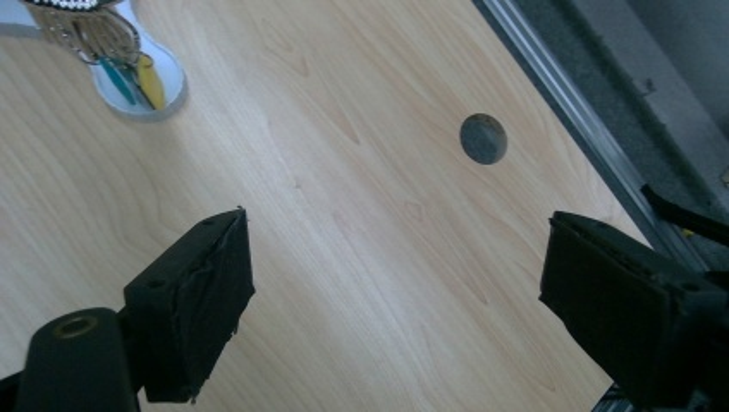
Input: Depth of pixel (x=654, y=191) from the viewer? Tell me briefly.
Output: From the lens, pixel (x=654, y=191) is about 117.6 cm away.
Input: Give the depth of pixel (x=652, y=345) relative to the camera. Tell me briefly.
Output: The estimated depth of pixel (x=652, y=345) from the camera is 6.4 cm.
Input: Which has the lower depth value, pixel (x=104, y=79) or pixel (x=628, y=220)? Tell me briefly.
Output: Looking at pixel (x=104, y=79) and pixel (x=628, y=220), what sits nearer the lens is pixel (x=104, y=79).
